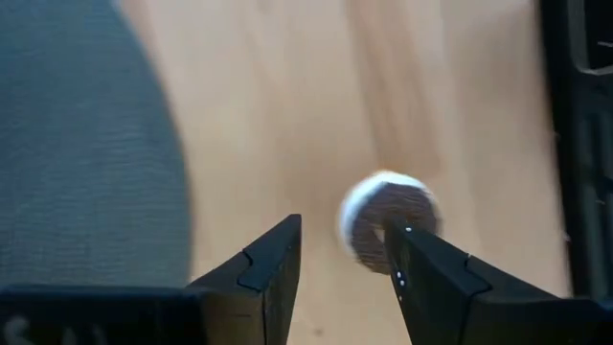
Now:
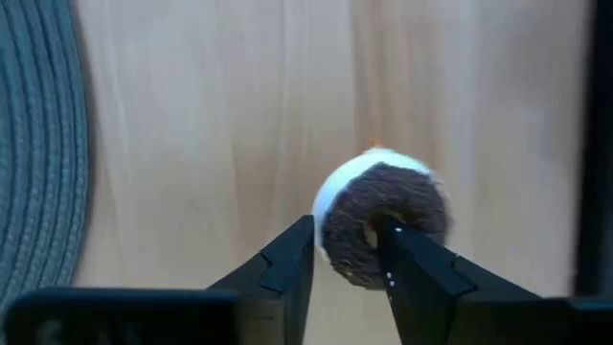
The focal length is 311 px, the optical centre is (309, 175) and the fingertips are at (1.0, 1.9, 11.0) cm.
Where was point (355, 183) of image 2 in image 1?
[367, 198]
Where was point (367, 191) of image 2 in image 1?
[376, 203]
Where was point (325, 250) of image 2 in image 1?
[352, 247]
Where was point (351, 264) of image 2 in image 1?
[370, 256]
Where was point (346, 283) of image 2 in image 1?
[367, 271]
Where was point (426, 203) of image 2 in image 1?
[421, 209]
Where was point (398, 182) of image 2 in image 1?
[399, 195]
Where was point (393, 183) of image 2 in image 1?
[395, 196]
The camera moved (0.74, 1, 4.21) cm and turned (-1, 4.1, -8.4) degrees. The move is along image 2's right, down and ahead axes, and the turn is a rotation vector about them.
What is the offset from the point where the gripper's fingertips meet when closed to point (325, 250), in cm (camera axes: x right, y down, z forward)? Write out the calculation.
In image 1: (352, 247)
Lens distortion: too large to triangulate
Depth ≈ 9.7 cm
Right of the camera = (x − centre x) × depth / focal length = (325 − 309) × 9.7 / 311 = 0.5 cm
Down from the camera = (y − centre y) × depth / focal length = (250 − 175) × 9.7 / 311 = 2.3 cm
Offset = (right, down, depth) − fingertips = (0.5, 2.3, 9.7) − (1.0, 1.9, 11.0) = (-0.5, 0.4, -1.3) cm
Between the fingers? yes
